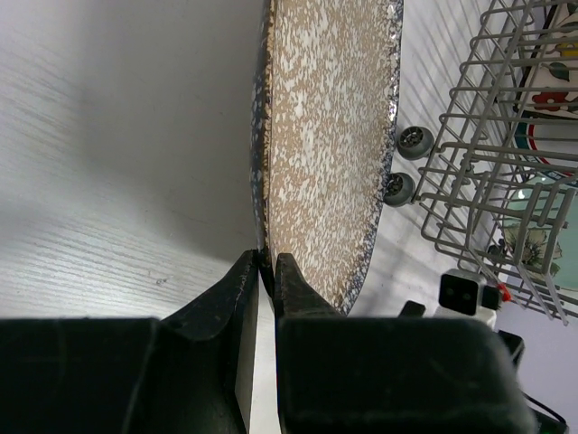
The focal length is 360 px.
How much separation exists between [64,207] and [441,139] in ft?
1.33

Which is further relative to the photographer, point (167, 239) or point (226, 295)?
point (167, 239)

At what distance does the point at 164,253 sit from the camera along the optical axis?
218mm

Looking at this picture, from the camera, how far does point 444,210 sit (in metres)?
0.50

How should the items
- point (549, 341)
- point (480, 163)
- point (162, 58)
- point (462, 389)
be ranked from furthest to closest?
point (549, 341)
point (480, 163)
point (162, 58)
point (462, 389)

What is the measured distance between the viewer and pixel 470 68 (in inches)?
16.94

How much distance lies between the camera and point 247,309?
8.9cm

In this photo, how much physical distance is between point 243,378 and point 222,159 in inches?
6.61

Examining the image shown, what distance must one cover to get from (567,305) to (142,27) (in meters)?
0.69

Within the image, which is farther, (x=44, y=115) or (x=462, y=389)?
(x=44, y=115)

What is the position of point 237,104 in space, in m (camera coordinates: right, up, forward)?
(-0.029, 0.075, 0.228)

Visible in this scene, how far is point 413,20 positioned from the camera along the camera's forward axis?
1.111ft

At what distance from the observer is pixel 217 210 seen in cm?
23.7

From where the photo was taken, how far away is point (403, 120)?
369 millimetres

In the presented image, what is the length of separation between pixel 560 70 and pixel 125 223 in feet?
1.83

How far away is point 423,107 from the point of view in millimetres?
392

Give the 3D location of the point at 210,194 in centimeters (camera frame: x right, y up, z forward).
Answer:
(-4.6, 1.7, 23.1)

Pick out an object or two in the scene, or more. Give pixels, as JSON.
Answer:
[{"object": "speckled plate", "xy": [325, 136]}]
